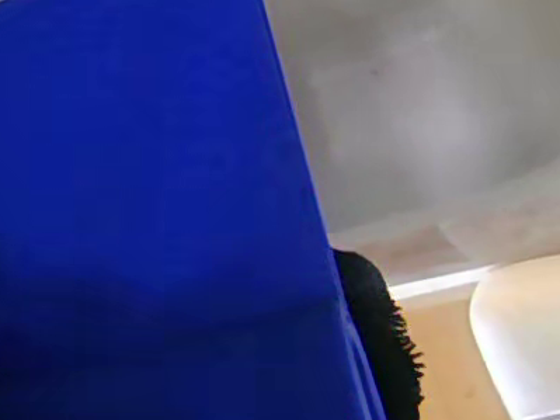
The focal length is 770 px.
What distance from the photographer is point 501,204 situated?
7.50 inches

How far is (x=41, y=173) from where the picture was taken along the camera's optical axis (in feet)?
0.377

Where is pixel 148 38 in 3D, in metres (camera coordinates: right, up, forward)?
(-0.021, 0.028, 0.124)

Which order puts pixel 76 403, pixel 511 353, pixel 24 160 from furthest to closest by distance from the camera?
1. pixel 511 353
2. pixel 24 160
3. pixel 76 403

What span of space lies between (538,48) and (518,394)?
23.3 centimetres

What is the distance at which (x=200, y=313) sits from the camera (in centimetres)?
9.7

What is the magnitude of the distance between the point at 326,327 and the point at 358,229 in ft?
0.323

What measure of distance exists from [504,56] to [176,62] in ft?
0.263

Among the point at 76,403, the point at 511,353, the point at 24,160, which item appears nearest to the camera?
the point at 76,403

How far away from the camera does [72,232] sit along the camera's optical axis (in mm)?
108

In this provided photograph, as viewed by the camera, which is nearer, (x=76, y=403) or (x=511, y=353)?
(x=76, y=403)

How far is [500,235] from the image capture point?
364mm

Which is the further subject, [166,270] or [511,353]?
[511,353]

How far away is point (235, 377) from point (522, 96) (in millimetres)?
103

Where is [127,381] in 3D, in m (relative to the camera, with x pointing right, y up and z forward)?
(-0.019, -0.022, 0.095)

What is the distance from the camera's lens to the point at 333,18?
18.1 cm

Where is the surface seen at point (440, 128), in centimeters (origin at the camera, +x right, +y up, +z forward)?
(3.2, 1.7, 18.4)

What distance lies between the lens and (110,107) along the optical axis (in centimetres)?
11.8

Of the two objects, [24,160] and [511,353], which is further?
[511,353]

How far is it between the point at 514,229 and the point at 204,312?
286 millimetres

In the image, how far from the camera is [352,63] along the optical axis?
0.192 metres

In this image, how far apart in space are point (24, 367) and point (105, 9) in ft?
0.212

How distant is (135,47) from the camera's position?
124 mm
